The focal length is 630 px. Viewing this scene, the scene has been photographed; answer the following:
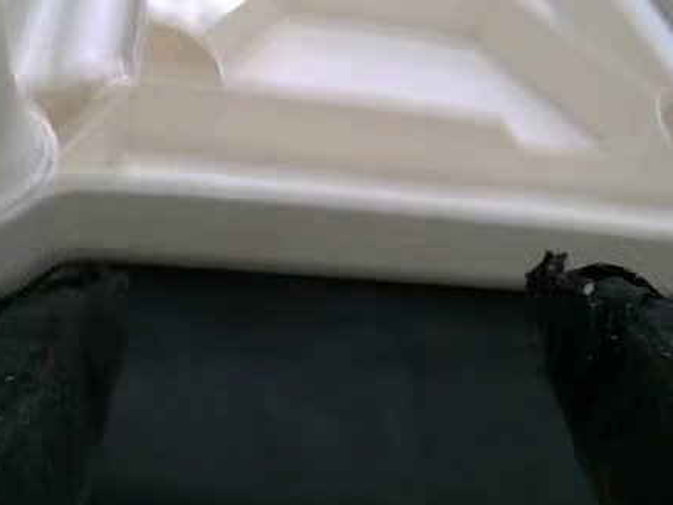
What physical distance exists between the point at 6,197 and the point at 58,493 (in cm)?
9.1

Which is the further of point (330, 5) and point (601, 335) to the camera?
point (330, 5)

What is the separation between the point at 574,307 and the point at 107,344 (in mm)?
65

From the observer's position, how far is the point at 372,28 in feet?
0.864

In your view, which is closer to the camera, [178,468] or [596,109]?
[178,468]

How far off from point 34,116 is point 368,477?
118 millimetres

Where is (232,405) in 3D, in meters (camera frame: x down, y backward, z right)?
(0.036, -0.151, -0.025)

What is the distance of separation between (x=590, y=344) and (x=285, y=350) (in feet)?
0.299

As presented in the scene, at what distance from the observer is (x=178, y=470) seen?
0.454ft

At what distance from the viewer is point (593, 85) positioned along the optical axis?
0.852 feet

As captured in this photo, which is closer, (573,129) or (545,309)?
(545,309)

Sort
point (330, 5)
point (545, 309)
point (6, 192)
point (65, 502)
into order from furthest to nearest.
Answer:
1. point (330, 5)
2. point (6, 192)
3. point (545, 309)
4. point (65, 502)

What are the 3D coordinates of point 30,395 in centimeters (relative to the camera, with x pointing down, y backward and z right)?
(1.5, -6.3, -3.2)

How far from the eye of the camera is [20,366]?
65 millimetres

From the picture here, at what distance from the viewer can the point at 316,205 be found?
162 mm

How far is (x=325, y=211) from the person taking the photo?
0.539 ft

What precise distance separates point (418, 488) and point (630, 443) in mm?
84

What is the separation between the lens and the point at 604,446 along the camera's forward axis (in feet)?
0.274

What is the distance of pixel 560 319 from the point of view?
93mm

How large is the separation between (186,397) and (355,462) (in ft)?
0.140

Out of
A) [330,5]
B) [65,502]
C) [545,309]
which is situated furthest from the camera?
[330,5]

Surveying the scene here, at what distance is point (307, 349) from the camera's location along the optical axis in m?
0.165

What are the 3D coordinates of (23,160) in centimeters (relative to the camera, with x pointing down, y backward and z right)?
(-2.1, -13.9, -7.3)
